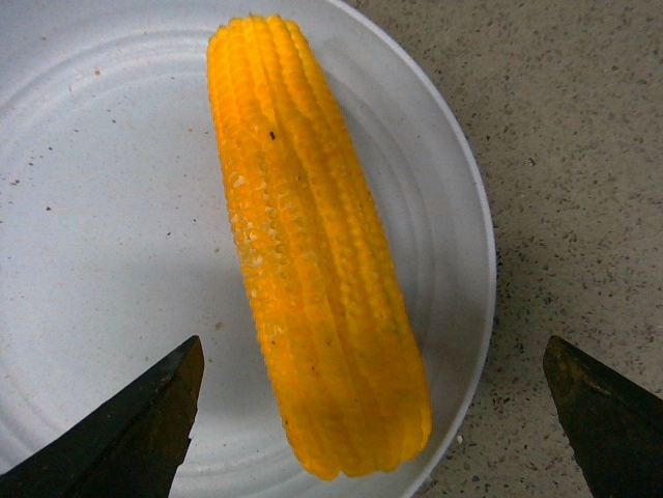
Along the approach vector, what's the offset from the TCP to the corn at x=344, y=362?
1) 0.011 metres
2) 0.022 metres
3) 0.044 metres
Answer: 1
Which way is the corn at x=344, y=362 from the fingertips, left or right, and how far in meters?
Answer: left 0.004 metres
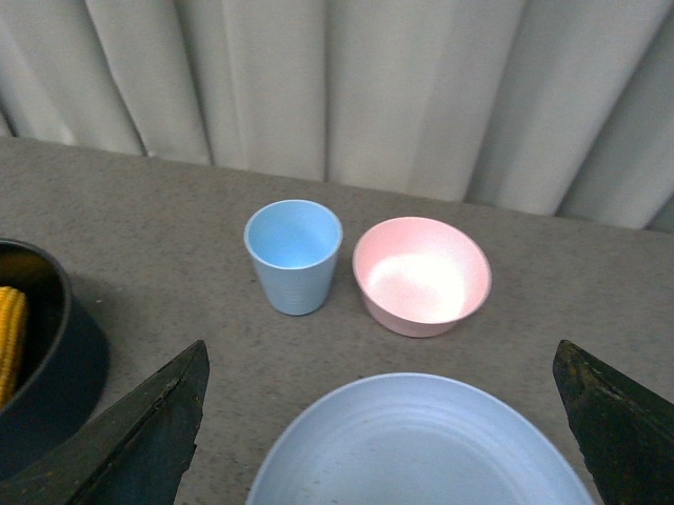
Along the approach vector, what's the offset from the TCP to the corn at x=13, y=300?
1) 0.837 metres
2) 0.197 metres
3) 0.096 metres
4) 0.406 metres
Answer: 2
Which way is the corn at x=13, y=300 from the fingertips, left or right, and how far?
1) left 0.271 metres
2) right 0.271 metres
Answer: 1
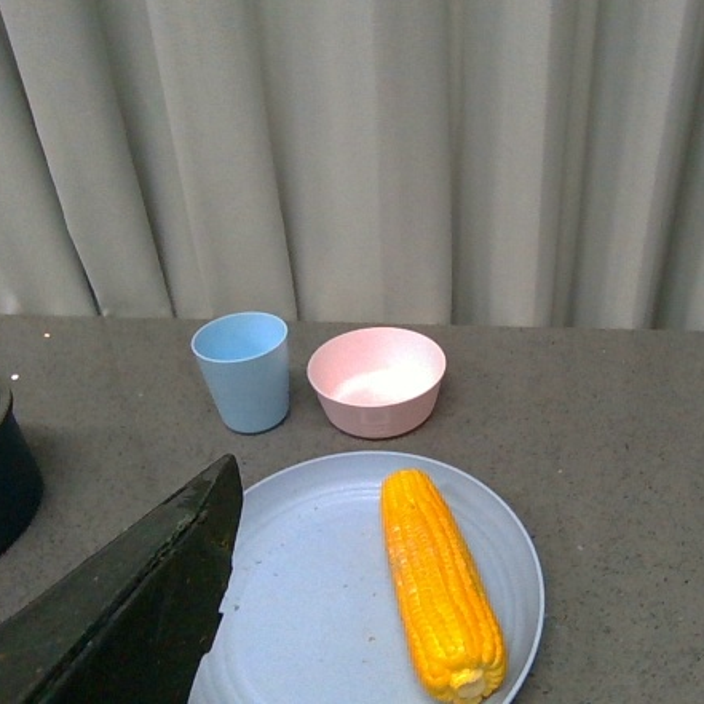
Along the approach vector, what's the offset from the TCP to the corn at x=455, y=636?
1) 0.229 metres
2) 0.127 metres
3) 0.071 metres
4) 0.039 metres
Answer: 2
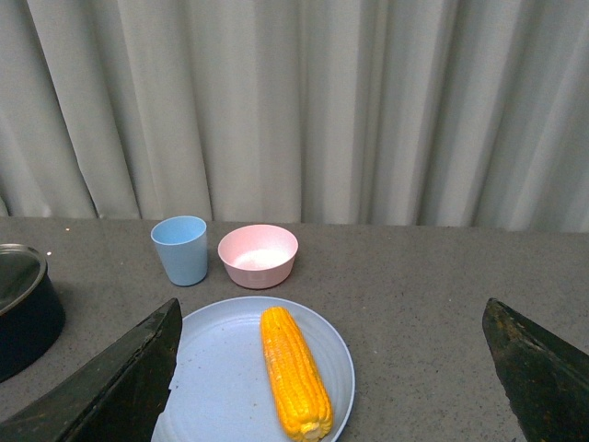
Along the approach vector, what's the offset from the TCP to the corn at x=301, y=400?
1) 0.092 metres
2) 0.183 metres
3) 0.258 metres
4) 0.130 metres
Answer: 4
